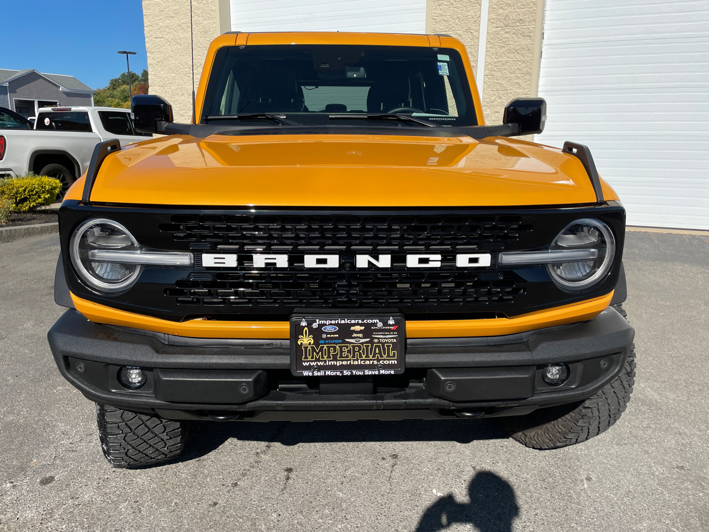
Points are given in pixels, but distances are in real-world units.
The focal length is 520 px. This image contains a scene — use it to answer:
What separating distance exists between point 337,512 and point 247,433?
2.54 feet

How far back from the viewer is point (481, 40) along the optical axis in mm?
8586

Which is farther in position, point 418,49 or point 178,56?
point 178,56

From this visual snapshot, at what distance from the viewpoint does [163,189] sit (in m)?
1.80

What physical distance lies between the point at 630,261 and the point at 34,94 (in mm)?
63273

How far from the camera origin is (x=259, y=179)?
180cm

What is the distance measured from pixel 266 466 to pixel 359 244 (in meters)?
1.28

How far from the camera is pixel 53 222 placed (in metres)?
8.19

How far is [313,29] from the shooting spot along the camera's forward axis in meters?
9.66

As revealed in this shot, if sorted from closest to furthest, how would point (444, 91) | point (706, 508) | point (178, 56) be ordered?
point (706, 508) < point (444, 91) < point (178, 56)

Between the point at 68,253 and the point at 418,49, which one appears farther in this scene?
the point at 418,49

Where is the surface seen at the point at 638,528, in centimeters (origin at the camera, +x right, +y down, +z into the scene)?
(113, 104, 206)

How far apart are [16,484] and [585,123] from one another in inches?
347

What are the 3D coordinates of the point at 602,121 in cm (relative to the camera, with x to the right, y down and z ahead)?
(402, -235, 842)

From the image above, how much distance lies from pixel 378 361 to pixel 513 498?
3.30 ft

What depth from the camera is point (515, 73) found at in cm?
848

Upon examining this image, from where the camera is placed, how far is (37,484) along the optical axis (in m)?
2.29

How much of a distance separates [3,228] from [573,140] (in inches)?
354

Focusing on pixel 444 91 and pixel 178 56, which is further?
pixel 178 56

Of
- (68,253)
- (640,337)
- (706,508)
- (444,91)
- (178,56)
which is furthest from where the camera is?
(178,56)

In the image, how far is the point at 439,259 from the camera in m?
1.82

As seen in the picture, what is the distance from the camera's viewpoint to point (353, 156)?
6.68 ft

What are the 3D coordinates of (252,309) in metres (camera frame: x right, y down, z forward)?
(-0.36, 0.15, 1.85)
